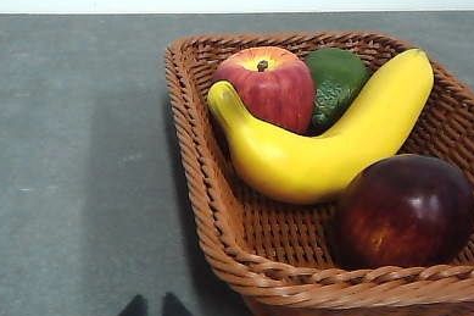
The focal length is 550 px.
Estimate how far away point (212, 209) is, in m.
0.25
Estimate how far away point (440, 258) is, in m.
0.26
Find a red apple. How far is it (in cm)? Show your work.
Location: (272, 79)
Endpoints: (236, 53), (311, 114)
Span in pixels = √((311 − 236)² + (114 − 53)²) = 97 px
Physical span ≈ 6.4 cm
Distance from the camera = focal length × physical span ÷ span in pixels = 550 × 6.4 ÷ 97 = 36.3 cm
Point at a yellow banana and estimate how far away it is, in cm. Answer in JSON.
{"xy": [294, 167], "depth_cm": 30.5}
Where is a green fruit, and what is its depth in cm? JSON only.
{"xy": [339, 72], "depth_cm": 38.8}
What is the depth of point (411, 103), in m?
0.36
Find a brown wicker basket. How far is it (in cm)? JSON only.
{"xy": [263, 244], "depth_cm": 30.8}
